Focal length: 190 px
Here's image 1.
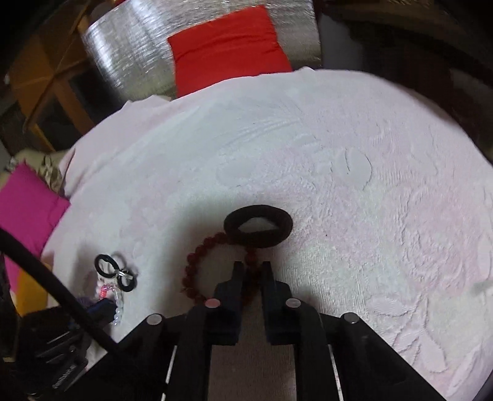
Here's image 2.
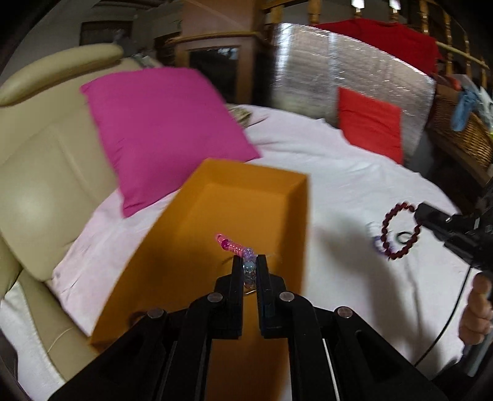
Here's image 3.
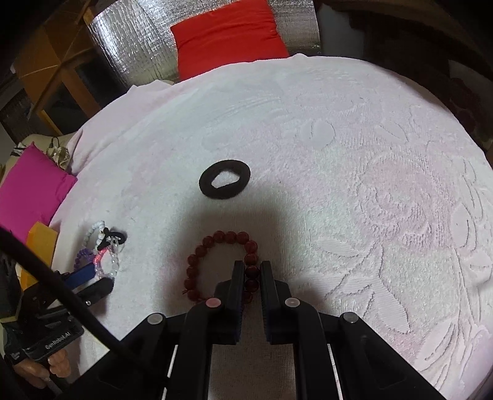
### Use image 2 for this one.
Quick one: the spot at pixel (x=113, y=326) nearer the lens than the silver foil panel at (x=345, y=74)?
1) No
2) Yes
2

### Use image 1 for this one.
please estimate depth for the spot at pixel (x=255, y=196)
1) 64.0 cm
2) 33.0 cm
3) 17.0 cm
3

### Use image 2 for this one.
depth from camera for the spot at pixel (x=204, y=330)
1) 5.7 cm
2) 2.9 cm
1

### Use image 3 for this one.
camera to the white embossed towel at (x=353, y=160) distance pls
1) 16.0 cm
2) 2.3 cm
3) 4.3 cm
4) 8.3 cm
1

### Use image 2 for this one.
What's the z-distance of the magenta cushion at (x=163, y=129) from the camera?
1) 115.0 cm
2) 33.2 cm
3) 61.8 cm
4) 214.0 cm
2

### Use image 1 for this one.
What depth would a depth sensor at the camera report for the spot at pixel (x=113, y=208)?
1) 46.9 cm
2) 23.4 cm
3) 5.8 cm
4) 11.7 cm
2

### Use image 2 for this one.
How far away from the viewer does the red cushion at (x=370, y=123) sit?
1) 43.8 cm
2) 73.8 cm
2

